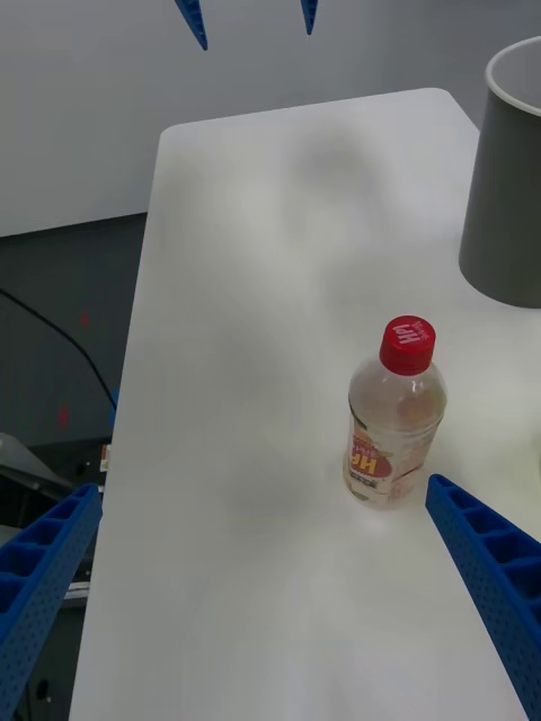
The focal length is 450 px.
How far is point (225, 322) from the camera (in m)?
0.572
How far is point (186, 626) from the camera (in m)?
0.363
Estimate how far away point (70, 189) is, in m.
1.912
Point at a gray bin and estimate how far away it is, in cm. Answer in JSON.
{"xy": [513, 180], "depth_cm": 43.7}
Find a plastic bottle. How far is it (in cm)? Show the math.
Pixel: (392, 428)
Opposite edges: (349, 407), (443, 414)
Apparent size = √((443 - 349)² + (414 - 407)²) = 94 px
Real size ≈ 6.2 cm
Depth = focal length × real size / apparent size = 450 × 6.2 / 94 = 29.7 cm
